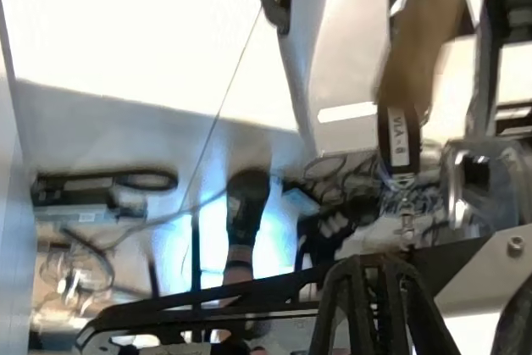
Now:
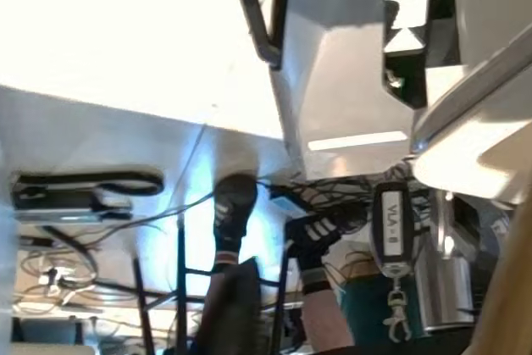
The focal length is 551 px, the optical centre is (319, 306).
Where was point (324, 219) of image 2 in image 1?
[336, 214]
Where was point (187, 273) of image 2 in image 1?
[202, 273]
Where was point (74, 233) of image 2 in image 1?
[91, 236]
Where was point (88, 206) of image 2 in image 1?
[104, 204]
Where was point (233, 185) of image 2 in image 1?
[246, 181]
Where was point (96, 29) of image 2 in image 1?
[110, 18]
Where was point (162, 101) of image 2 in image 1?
[174, 92]
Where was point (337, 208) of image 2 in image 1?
[349, 204]
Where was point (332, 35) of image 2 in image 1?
out of view
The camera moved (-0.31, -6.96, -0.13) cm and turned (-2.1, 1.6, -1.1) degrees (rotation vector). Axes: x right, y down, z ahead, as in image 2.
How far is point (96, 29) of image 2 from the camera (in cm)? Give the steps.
Match in image 1: (110, 18)
Lens distortion: small
Corrected for the turn = (110, 18) rotated by (2.1, -1.6, 1.1) degrees = (94, -16)
Shift in y = -16 − 29 = -45 px
Pixels from centre = -16 − 306 = -322 px
Depth = (focal length × move down − pixels from centre × move ahead) / shift = (551 × (-6.96) − (-322) × (-0.13)) / (-45) = (-3834.96 − 41.86) / (-45) = -3876.82 / (-45) = 86.2 cm
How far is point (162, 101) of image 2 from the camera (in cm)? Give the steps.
Match in image 1: (174, 92)
Lens distortion: small
Corrected for the turn = (174, 92) rotated by (2.1, -1.6, 1.1) degrees = (160, 64)
Shift in y = 64 − 101 = -37 px
Pixels from centre = 64 − 306 = -242 px
Depth = (focal length × move down − pixels from centre × move ahead) / shift = (551 × (-6.96) − (-242) × (-0.13)) / (-37) = (-3834.96 − 31.46) / (-37) = -3866.42 / (-37) = 104.5 cm
